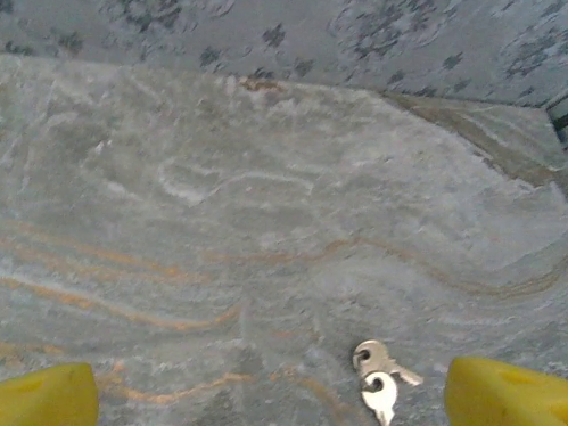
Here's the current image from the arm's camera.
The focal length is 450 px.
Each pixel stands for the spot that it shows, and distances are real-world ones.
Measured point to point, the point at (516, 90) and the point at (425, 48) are 10 cm apart.
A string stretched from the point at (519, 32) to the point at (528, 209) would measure 10 cm.
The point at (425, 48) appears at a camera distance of 25 cm.
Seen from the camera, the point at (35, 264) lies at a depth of 15 cm.
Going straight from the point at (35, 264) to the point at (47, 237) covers 1 cm.
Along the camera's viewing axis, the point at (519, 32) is 25 cm out.
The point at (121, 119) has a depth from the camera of 18 cm.
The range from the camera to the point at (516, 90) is 31 cm.
